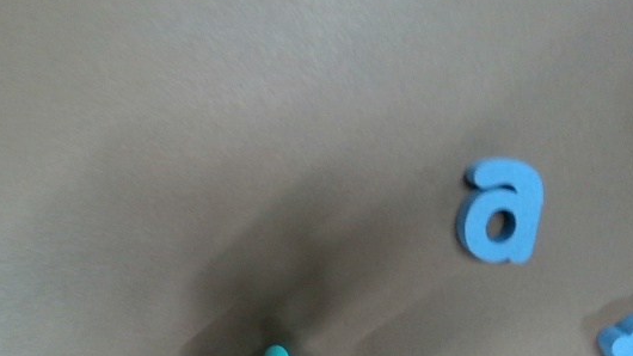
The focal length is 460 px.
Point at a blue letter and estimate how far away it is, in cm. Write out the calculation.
Position in the image: (502, 212)
Endpoints: (490, 261), (510, 159)
Apparent size = √((510 - 490)² + (261 - 159)²) = 104 px
Actual size ≈ 3.4 cm
Depth = focal length × actual size / apparent size = 460 × 3.4 / 104 = 15.0 cm
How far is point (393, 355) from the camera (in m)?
0.170
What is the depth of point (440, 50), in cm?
14.5
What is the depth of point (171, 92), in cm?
14.7
